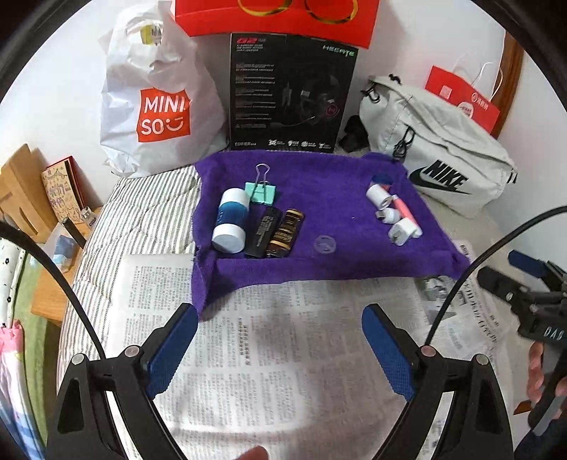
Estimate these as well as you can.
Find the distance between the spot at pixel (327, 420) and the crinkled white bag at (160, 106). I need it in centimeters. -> 42.0 centimeters
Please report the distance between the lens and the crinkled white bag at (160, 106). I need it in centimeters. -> 22.7 centimeters
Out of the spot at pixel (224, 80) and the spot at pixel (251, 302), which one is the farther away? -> the spot at pixel (224, 80)
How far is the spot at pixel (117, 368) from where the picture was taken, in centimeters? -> 5.3 centimeters
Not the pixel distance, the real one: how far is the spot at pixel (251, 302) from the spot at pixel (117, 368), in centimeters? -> 16.7 centimeters
